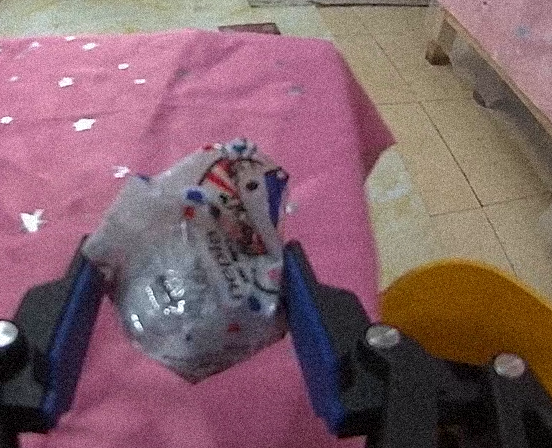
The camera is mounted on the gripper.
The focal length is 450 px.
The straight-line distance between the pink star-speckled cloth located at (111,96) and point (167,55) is 5.4 centimetres.
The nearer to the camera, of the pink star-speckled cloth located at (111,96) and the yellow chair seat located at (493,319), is the pink star-speckled cloth.
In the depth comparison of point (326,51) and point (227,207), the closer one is point (227,207).
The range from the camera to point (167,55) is 28.6 centimetres.
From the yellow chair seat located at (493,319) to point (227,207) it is 32.1 centimetres.
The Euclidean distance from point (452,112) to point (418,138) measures 22.9 centimetres.
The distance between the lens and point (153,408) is 14.9 centimetres.
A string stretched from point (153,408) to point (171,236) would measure 8.3 centimetres.
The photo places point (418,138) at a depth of 138.0 centimetres.
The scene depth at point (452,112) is 147.6 centimetres.
